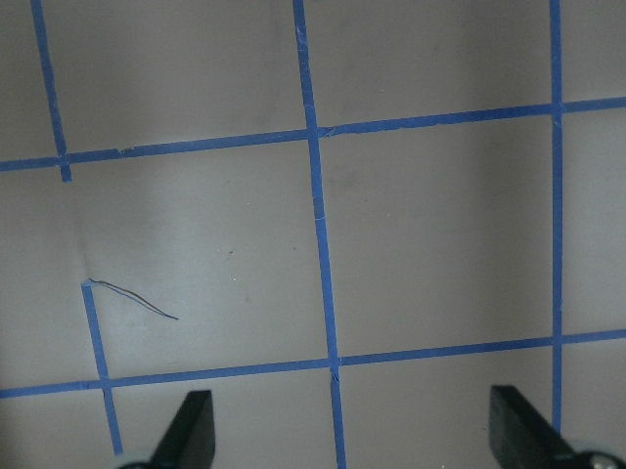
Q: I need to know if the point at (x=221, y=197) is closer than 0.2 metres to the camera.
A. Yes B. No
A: B
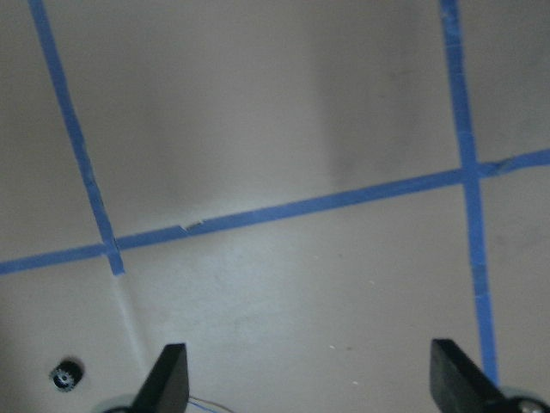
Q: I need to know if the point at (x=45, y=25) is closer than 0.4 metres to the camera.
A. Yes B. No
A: A
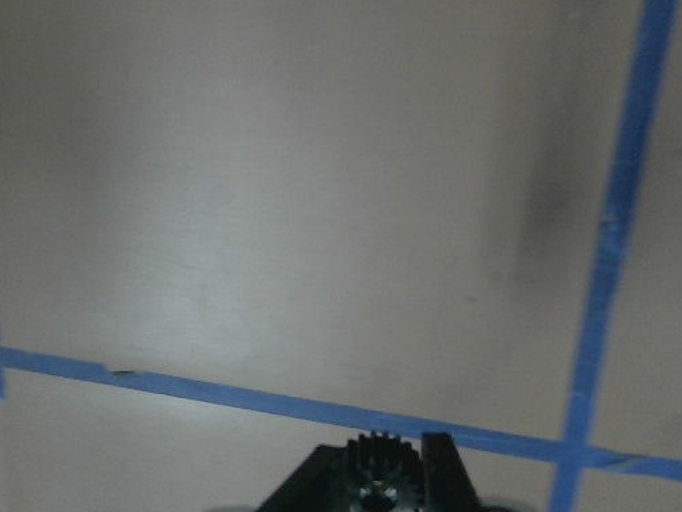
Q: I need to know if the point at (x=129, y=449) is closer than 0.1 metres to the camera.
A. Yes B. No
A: B
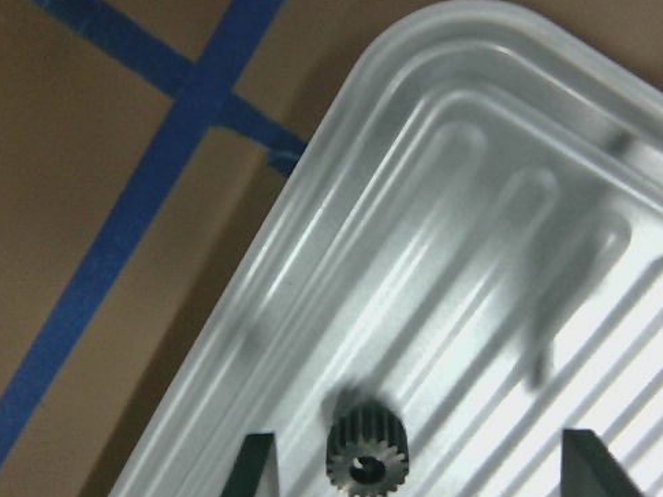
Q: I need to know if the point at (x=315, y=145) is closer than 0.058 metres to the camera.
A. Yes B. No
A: B
